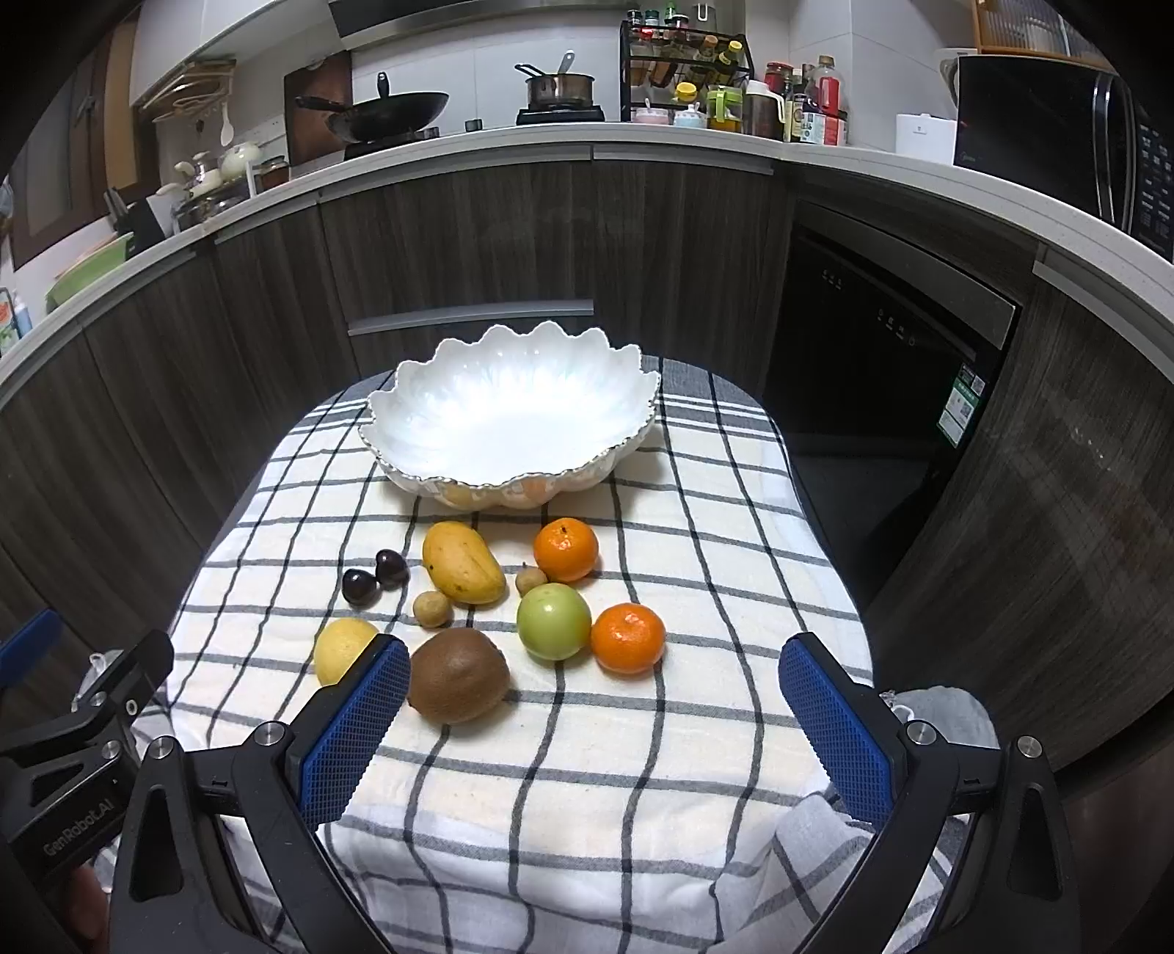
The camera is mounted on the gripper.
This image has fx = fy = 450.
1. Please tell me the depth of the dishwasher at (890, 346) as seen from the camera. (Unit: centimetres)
about 48 cm
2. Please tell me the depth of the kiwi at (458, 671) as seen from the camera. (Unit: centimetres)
about 23 cm
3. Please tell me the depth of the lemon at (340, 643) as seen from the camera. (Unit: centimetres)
about 23 cm
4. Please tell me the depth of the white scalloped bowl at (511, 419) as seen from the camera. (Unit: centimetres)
about 47 cm
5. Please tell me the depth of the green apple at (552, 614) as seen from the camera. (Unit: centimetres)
about 26 cm
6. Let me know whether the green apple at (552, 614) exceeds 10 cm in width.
nope
